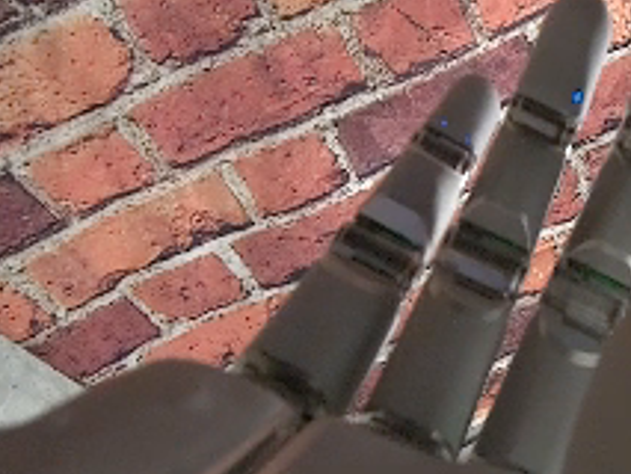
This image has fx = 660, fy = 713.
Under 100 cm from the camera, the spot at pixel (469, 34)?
yes
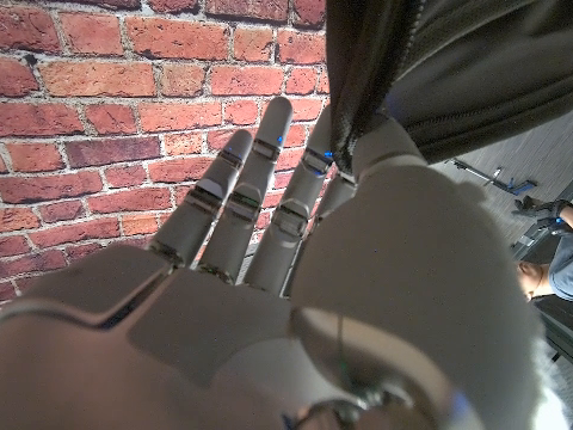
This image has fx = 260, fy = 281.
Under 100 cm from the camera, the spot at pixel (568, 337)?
no
